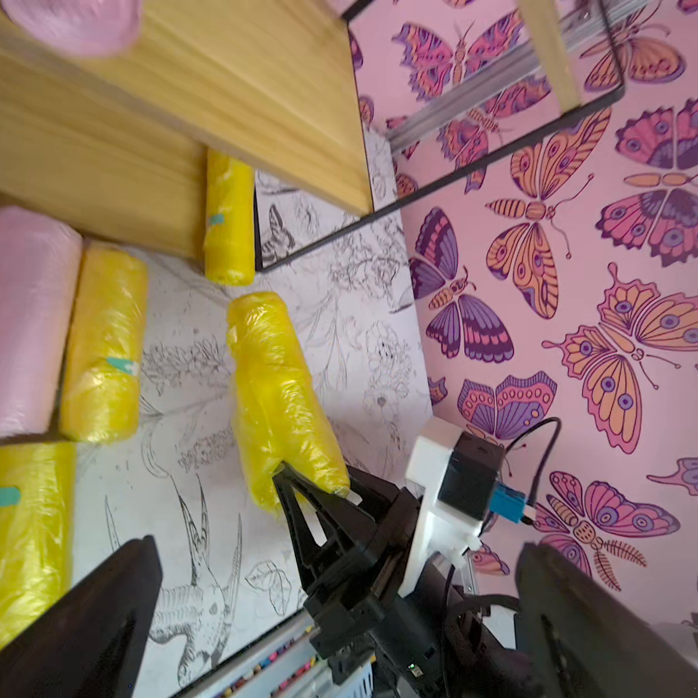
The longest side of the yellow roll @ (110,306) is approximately 5.4 in.
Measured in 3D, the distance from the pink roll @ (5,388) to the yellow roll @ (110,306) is 3.2 in.
